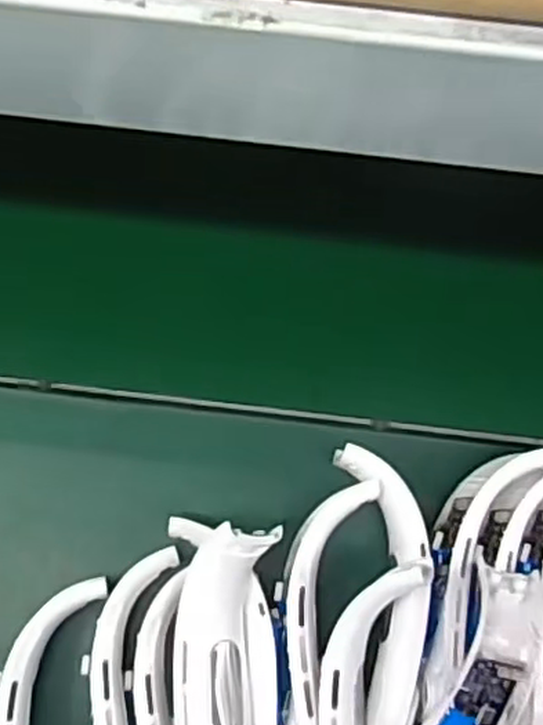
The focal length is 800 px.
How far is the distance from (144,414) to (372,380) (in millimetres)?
369

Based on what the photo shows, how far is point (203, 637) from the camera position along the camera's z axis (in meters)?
0.479

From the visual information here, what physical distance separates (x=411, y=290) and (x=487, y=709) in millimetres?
470

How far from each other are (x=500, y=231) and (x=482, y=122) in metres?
0.230

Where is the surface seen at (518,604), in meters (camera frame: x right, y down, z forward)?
(0.151, 0.149, 0.480)

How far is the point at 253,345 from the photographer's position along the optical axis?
2.983 ft

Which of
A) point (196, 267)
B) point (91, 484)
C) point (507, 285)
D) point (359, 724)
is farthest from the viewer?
point (196, 267)

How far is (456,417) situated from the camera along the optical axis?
32.71 inches

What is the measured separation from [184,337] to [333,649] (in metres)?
0.498

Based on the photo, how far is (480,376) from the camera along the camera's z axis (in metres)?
0.810

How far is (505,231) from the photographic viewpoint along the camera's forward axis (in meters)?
0.771

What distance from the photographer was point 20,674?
485mm

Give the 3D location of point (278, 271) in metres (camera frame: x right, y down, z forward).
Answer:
(0.006, -0.091, 0.879)

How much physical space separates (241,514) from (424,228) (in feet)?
1.251

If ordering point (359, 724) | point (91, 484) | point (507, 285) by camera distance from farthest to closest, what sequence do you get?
1. point (507, 285)
2. point (91, 484)
3. point (359, 724)

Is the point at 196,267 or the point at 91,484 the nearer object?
the point at 91,484

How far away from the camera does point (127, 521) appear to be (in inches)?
21.92

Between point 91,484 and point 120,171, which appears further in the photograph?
point 120,171

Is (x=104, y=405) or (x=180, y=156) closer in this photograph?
(x=104, y=405)

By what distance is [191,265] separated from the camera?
88.3cm

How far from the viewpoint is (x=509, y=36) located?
14.9 centimetres

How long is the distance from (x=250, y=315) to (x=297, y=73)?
34.9 centimetres

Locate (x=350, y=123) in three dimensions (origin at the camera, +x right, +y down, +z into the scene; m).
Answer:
(0.052, -0.157, 0.582)
